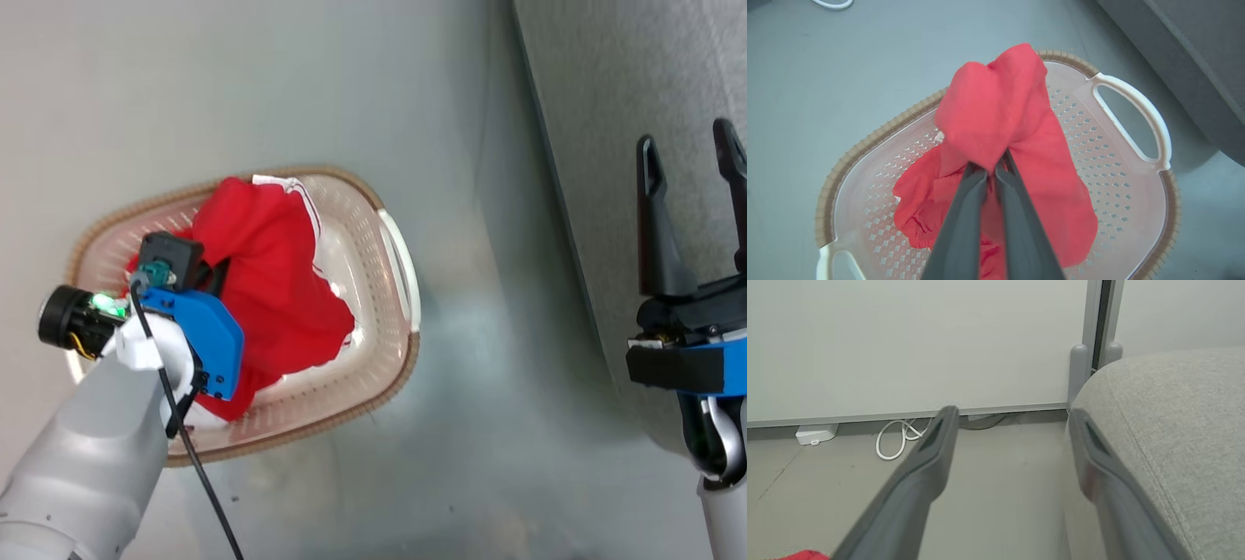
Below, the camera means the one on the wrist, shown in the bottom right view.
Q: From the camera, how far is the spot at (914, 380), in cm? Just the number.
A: 69.8
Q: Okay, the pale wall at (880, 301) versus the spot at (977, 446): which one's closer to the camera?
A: pale wall at (880, 301)
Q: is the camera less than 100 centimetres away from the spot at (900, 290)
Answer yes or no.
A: Yes
